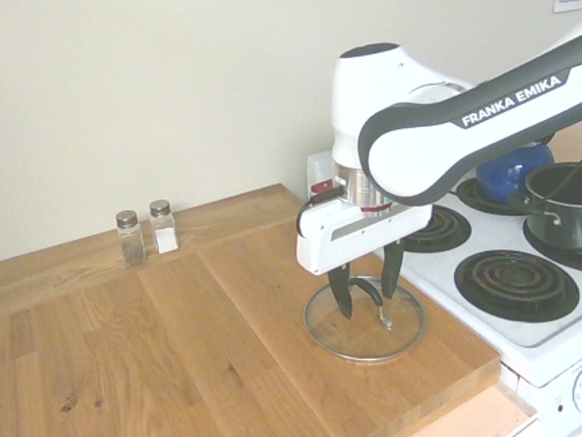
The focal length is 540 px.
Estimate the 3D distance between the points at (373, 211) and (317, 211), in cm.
7.1
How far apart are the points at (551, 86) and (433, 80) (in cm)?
15.7
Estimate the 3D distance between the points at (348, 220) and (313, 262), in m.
0.064
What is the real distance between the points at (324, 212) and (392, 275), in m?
0.173
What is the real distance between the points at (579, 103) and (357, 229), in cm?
30.5
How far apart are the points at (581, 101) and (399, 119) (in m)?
0.147
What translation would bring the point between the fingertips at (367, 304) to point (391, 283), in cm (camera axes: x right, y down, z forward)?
3.3, -2.7, 0.1
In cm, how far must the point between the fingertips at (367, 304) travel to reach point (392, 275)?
5.2
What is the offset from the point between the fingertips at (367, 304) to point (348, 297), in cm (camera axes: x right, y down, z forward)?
-2.8, -1.9, -4.4
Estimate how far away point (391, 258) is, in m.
0.720
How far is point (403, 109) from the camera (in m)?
0.484
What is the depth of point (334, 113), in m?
0.608
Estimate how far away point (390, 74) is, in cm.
57.0
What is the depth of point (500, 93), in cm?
43.9
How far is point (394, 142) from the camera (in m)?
0.481
